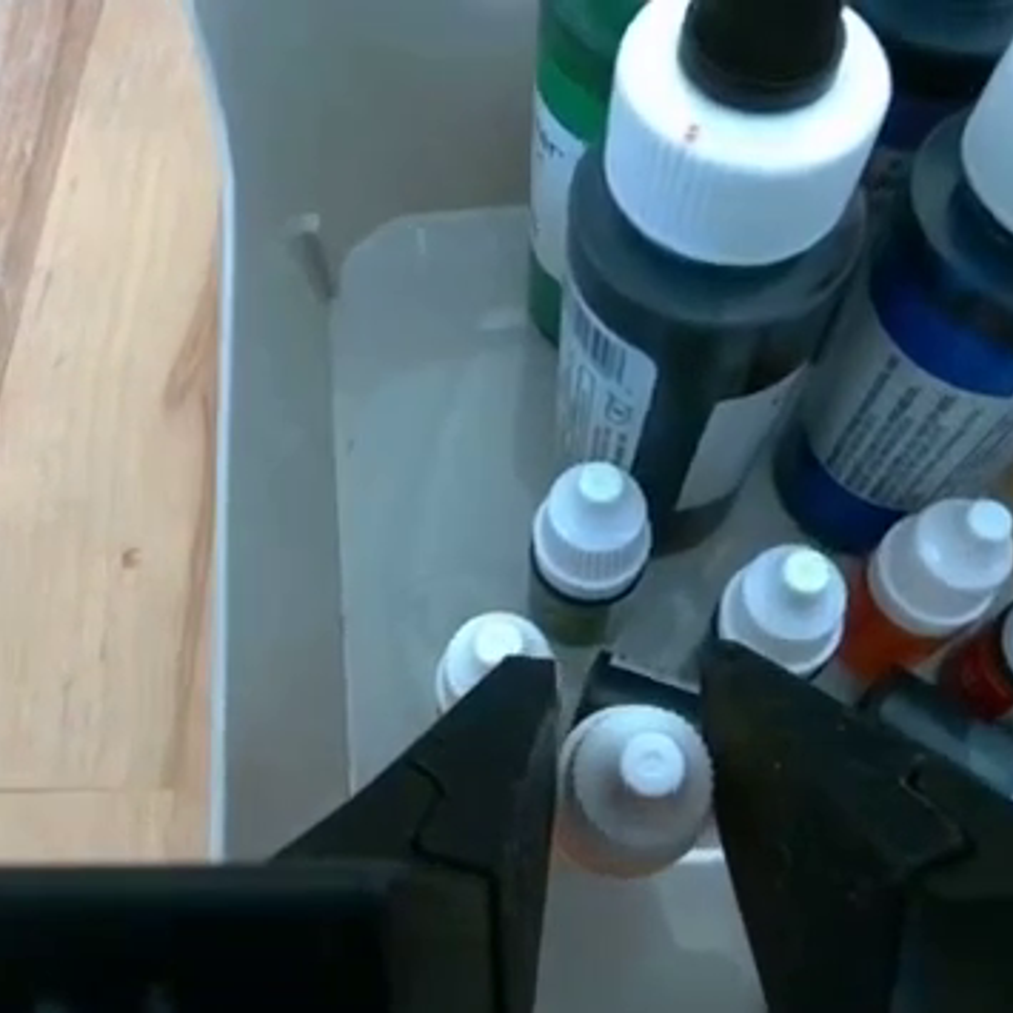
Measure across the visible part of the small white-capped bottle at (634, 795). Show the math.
Actual span: about 1.7 cm
Edges: (628, 877), (642, 706)
Span in the image = sqrt((642 - 628)^2 + (877 - 706)^2) = 172 px
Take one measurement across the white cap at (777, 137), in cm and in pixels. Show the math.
Actual span: about 2.7 cm
Edges: (610, 126), (871, 144)
Span in the image = sqrt((871 - 610)^2 + (144 - 126)^2) = 262 px
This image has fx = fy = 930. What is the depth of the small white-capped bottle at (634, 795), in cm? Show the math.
Distance = focal length * actual span / span in the image = 930 * 1.7 / 172 = 9.2 cm
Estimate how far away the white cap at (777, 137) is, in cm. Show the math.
Distance = focal length * actual span / span in the image = 930 * 2.7 / 262 = 9.6 cm
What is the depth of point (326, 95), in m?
0.164
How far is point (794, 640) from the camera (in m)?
0.123
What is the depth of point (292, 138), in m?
0.165
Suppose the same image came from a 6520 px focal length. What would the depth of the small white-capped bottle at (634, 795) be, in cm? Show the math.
Distance = focal length * actual span / span in the image = 6520 * 1.7 / 172 = 64.4 cm
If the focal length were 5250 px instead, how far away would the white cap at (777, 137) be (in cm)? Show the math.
Distance = focal length * actual span / span in the image = 5250 * 2.7 / 262 = 54.1 cm
